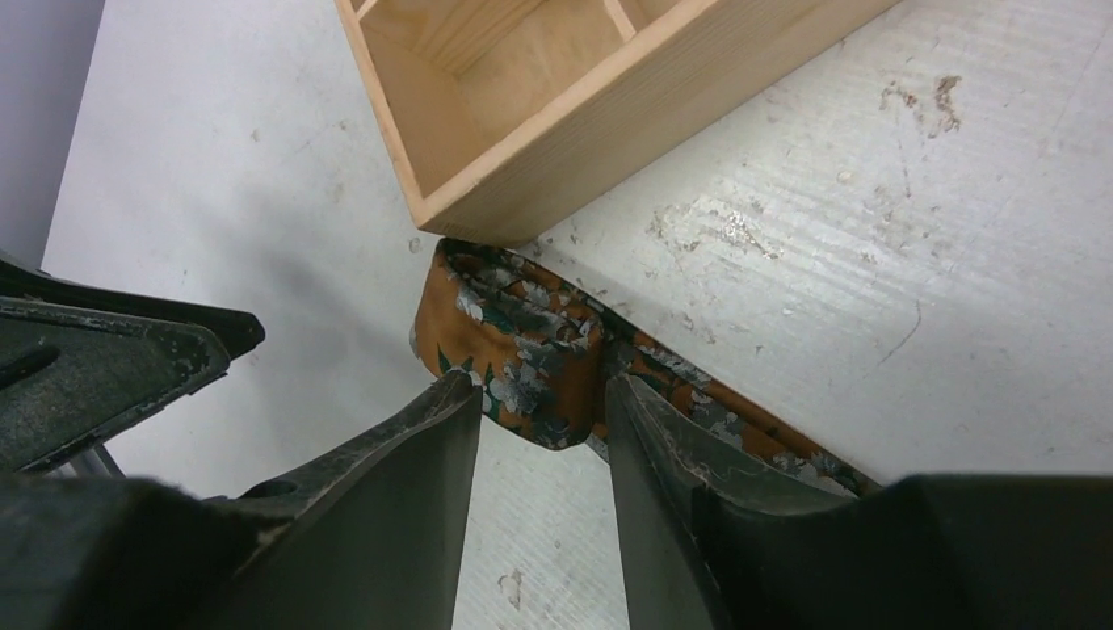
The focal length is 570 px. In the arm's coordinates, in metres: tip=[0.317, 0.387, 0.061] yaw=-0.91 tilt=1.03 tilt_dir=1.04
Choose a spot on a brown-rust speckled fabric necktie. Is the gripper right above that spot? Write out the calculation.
Brown-rust speckled fabric necktie: at (512, 327)
Spot straight below the gripper: (569, 380)
Error right in the picture ≈ -0.015 m
Error up in the picture ≈ 0.015 m
Picture right, in the arm's axes = (cos(yaw), sin(yaw)) = (cos(-0.91), sin(-0.91)) = (0.614, -0.790)
Picture up, in the arm's axes = (-sin(yaw), cos(yaw)) = (0.790, 0.614)
Move = error right × picture right + error up × picture up = -0.015 × (0.614, -0.790) + 0.015 × (0.790, 0.614) = (0.003, 0.021) m
Goal = tip + move = (0.317, 0.387) + (0.003, 0.021) = (0.320, 0.408) m
Distance to move = √(0.003² + 0.021²) = 0.021 m
Lined up (within 0.02 m)? 0.021 ≥ 0.02, so no
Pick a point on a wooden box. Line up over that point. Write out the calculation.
Wooden box: at (554, 55)
Spot straight below the gripper: (569, 380)
Error right in the picture ≈ -0.025 m
Error up in the picture ≈ 0.116 m
Picture right, in the arm's axes = (cos(yaw), sin(yaw)) = (cos(-0.91), sin(-0.91)) = (0.614, -0.790)
Picture up, in the arm's axes = (-sin(yaw), cos(yaw)) = (0.790, 0.614)
Move = error right × picture right + error up × picture up = -0.025 × (0.614, -0.790) + 0.116 × (0.790, 0.614) = (0.076, 0.091) m
Goal = tip + move = (0.317, 0.387) + (0.076, 0.091) = (0.393, 0.478) m
Distance to move = √(0.076² + 0.091²) = 0.119 m
Lined up before the move (within 0.02 m)? 0.119 ≥ 0.02, so no
